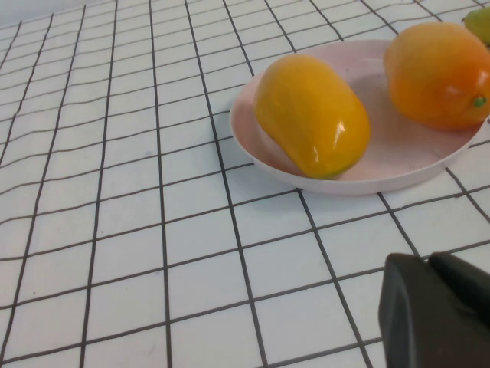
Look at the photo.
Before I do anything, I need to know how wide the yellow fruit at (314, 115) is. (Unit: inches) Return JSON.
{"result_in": 2.3}
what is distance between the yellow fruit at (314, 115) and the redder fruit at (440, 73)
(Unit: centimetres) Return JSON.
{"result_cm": 8.2}
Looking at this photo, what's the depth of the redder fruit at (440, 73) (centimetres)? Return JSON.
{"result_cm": 28.8}
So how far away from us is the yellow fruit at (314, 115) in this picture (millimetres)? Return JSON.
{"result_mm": 285}
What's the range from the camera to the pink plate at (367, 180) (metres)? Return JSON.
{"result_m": 0.282}
